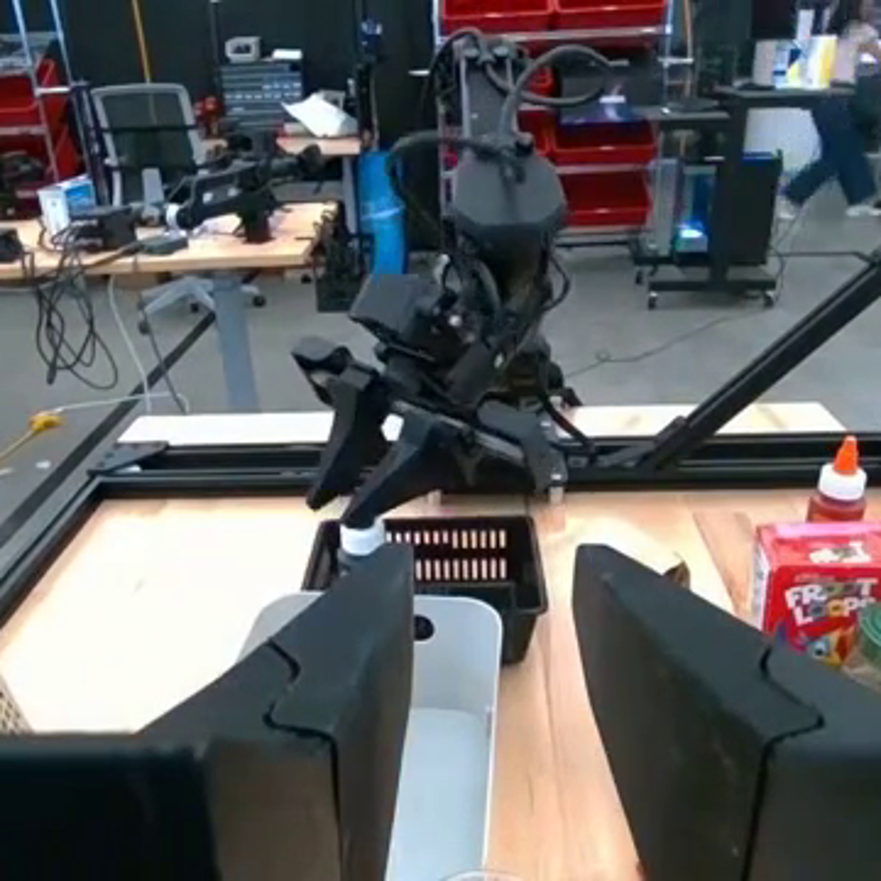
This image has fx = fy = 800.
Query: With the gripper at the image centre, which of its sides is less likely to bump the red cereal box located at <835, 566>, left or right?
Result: Left
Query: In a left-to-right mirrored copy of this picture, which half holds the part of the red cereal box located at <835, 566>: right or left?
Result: Left
